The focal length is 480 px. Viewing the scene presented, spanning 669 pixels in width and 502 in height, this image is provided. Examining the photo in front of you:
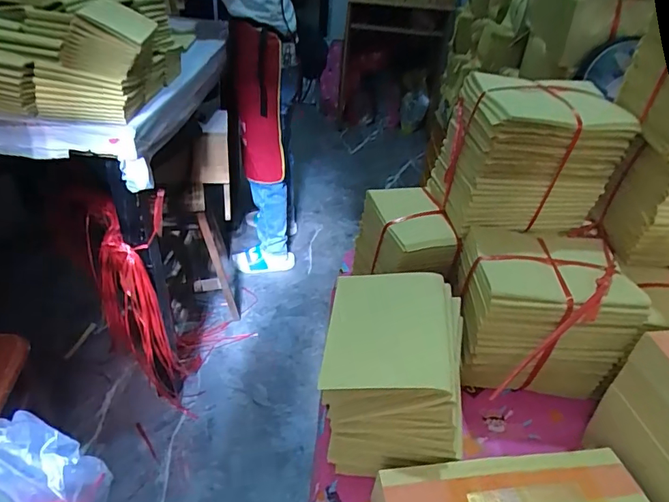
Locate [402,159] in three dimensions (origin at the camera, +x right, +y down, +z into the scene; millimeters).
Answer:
(353, -476, 2504)

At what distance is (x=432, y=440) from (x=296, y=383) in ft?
3.454

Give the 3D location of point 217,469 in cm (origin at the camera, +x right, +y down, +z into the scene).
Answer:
(-30.4, 56.6, 124.0)

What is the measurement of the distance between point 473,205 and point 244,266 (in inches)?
56.03

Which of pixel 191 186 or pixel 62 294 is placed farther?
pixel 62 294

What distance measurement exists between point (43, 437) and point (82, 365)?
0.858 metres

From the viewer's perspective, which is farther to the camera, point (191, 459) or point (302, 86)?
point (302, 86)

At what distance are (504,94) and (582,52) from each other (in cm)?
74.1

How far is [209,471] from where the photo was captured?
1.234 metres

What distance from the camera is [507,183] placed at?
1.765 ft

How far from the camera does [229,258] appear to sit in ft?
6.268

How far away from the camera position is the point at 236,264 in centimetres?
189.3

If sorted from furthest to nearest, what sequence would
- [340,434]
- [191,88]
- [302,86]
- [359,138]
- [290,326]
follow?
[359,138]
[290,326]
[302,86]
[191,88]
[340,434]

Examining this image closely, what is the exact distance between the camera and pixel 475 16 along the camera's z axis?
189.1 centimetres

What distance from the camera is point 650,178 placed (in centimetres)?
52.6

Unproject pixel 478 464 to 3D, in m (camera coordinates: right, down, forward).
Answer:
(0.132, 0.195, 0.438)

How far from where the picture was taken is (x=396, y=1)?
8.066 feet

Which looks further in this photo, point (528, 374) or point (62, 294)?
point (62, 294)

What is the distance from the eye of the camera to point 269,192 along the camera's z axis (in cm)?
167.1

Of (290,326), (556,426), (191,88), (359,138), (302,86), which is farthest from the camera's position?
(359,138)

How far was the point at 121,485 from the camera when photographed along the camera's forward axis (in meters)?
1.182

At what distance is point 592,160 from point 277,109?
1051 mm

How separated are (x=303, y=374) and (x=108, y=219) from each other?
0.727 metres
